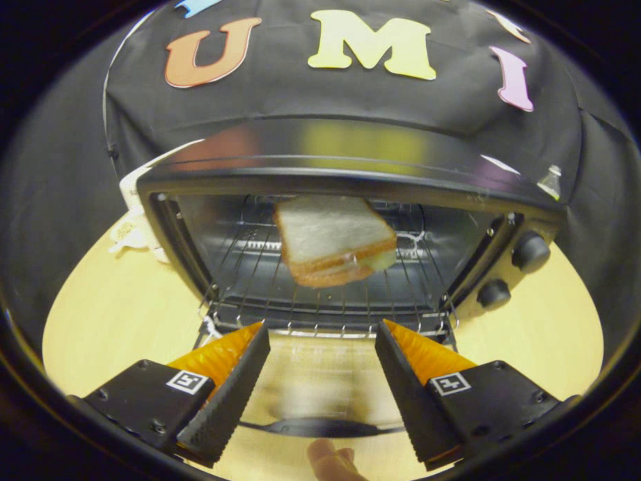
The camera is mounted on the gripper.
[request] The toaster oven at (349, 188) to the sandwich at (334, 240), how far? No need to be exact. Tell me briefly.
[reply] 9 cm or so.
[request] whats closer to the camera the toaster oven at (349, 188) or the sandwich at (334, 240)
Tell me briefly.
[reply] The toaster oven is the nearer one.
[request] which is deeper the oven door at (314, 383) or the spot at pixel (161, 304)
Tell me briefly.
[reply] The spot at pixel (161, 304), I'd say.
